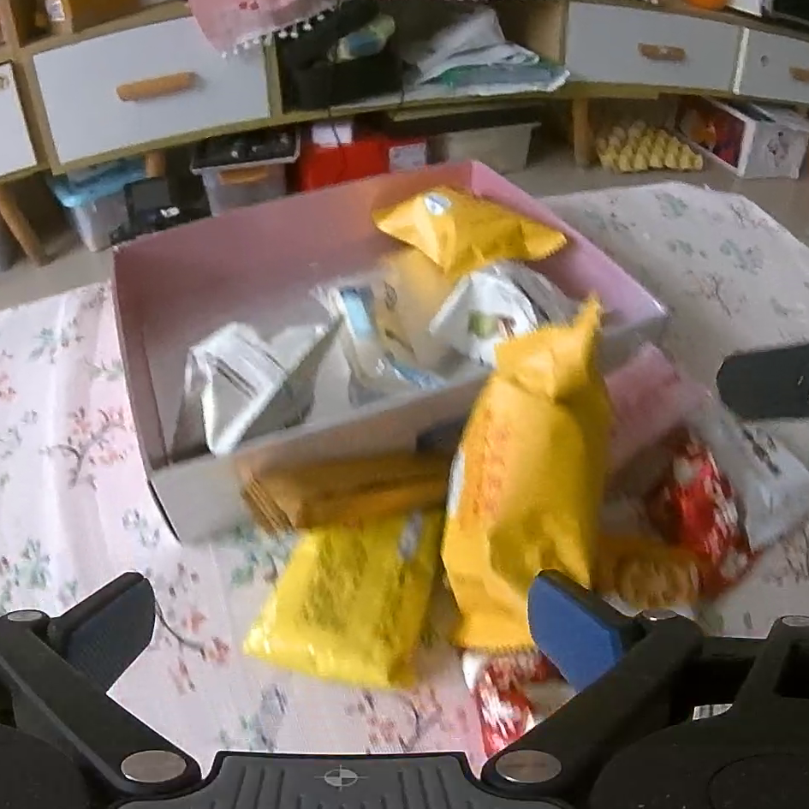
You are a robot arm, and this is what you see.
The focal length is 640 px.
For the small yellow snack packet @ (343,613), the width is 5.3 cm.
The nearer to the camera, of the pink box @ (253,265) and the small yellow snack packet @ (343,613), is the small yellow snack packet.
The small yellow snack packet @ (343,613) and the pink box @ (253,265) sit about 25.4 cm from each other.
